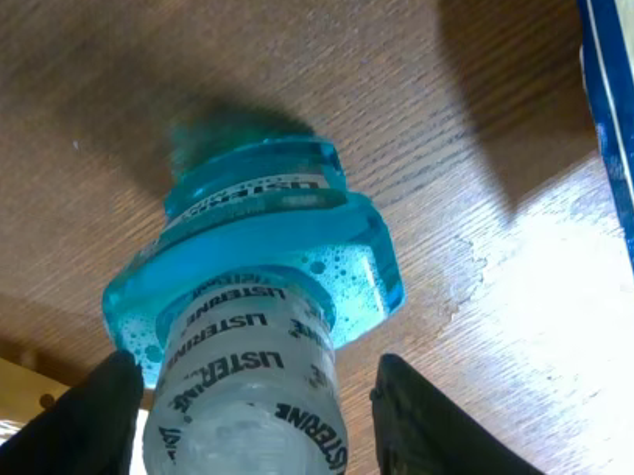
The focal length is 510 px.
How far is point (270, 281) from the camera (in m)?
0.105
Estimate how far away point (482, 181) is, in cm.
24.1
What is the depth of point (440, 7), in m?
0.221
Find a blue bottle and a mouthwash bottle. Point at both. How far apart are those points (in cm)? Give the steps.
Blue bottle: pixel (267, 215), depth ≈ 11.5 cm
Mouthwash bottle: pixel (264, 281), depth ≈ 10.4 cm
Gap across the image ≈ 1.3 cm
Depth gap = 11.5 - 10.4 = 1.1 cm
Straight-line distance = sqrt(gap across the image^2 + depth gap^2) = sqrt(1.3^2 + 1.1^2) = 1.7 cm
